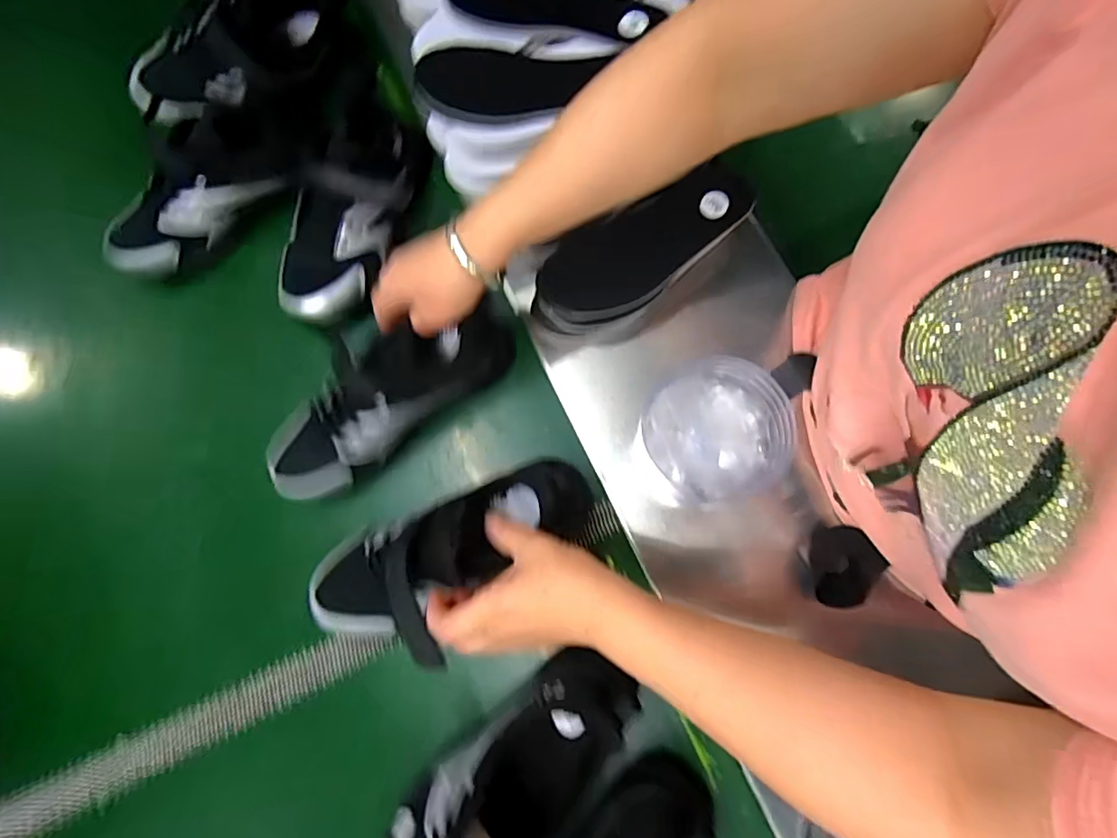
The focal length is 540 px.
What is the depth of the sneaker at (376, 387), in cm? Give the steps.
Edge pixels: (269, 476), (497, 306)
True size across the view ~ 23.4 cm
Size in the image = sqrt((497 - 269)**2 + (476 - 306)**2) = 284 px
Distance from the camera = focal length * true size / size in the image = 540 * 23.4 / 284 = 44.5 cm
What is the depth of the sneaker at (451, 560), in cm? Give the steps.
Edge pixels: (317, 625), (594, 502)
True size across the view ~ 22.9 cm
Size in the image = sqrt((594 - 317)**2 + (625 - 502)**2) = 303 px
Distance from the camera = focal length * true size / size in the image = 540 * 22.9 / 303 = 40.8 cm
